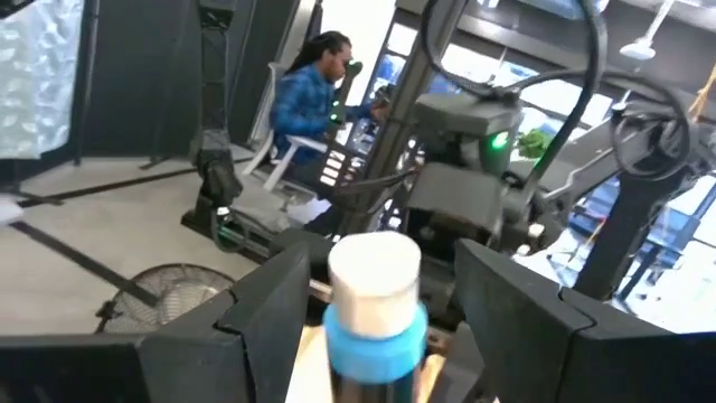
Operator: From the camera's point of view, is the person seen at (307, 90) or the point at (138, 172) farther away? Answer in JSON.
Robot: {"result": "point at (138, 172)"}
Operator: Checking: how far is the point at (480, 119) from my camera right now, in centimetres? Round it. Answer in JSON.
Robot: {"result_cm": 21}
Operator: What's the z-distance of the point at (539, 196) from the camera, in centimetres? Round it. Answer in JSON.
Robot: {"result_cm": 27}
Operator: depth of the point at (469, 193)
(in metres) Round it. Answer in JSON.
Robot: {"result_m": 0.18}
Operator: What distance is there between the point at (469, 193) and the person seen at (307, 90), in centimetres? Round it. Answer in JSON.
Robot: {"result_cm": 186}
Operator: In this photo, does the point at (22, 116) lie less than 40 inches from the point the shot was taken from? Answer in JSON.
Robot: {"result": false}
